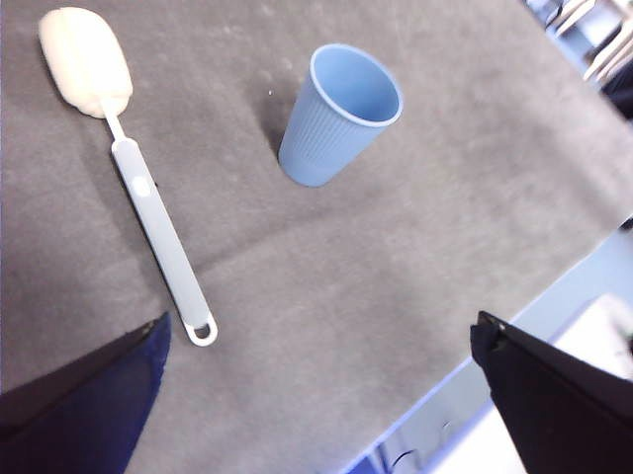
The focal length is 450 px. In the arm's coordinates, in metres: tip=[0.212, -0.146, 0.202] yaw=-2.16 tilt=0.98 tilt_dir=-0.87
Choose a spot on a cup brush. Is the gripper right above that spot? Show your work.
Cup brush: at (149, 207)
Where the gripper would land: (203, 435)
Error right in the image ~ -0.063 m
Error up in the image ~ 0.144 m
Image right, in the arm's axes = (cos(yaw), sin(yaw)) = (cos(-2.16), sin(-2.16)) = (-0.556, -0.831)
Image up, in the arm's axes = (-sin(yaw), cos(yaw)) = (0.831, -0.556)
Move = error right * image right + error up * image up = -0.063 * (-0.556, -0.831) + 0.144 * (0.831, -0.556) = (0.155, -0.028) m
Target = tip + move = (0.212, -0.146) + (0.155, -0.028) = (0.367, -0.174) m
Length of the move = sqrt(0.155**2 + (-0.028)**2) = 0.158 m
Lined up (within 0.02 m)? 0.158 >= 0.02, so no
